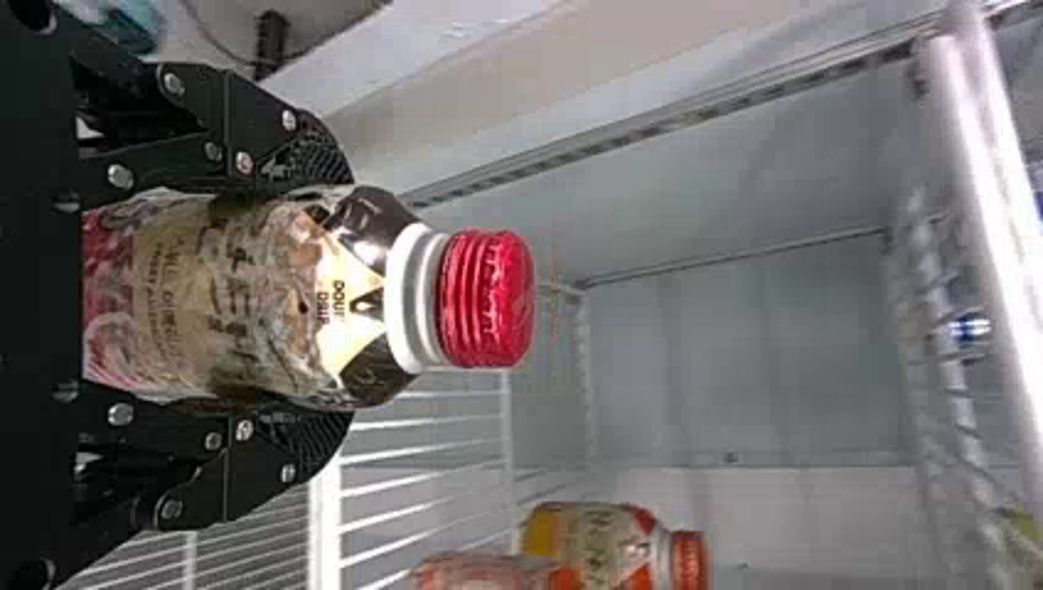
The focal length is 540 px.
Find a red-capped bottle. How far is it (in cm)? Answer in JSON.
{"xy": [298, 296], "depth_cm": 12.4}
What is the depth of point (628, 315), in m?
0.559
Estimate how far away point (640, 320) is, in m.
0.552
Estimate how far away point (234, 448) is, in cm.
12.1
